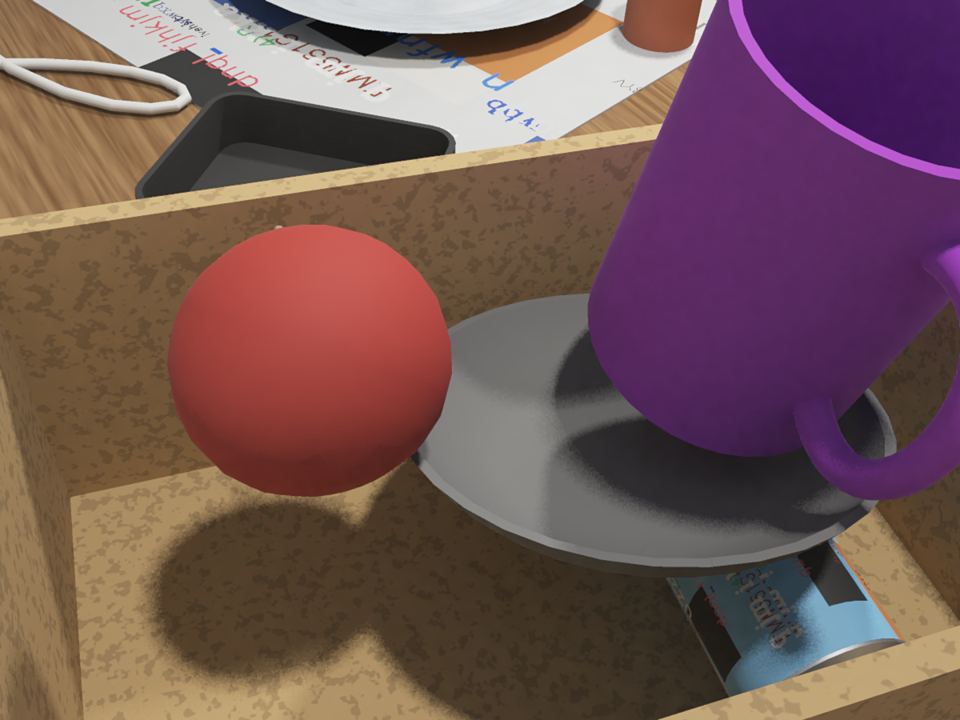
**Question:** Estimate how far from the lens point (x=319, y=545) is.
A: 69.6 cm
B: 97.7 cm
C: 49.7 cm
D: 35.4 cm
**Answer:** D

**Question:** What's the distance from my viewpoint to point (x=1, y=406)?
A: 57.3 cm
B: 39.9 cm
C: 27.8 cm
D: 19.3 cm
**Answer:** C

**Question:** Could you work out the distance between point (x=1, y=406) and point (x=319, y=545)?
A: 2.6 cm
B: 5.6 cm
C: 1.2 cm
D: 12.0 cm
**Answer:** D

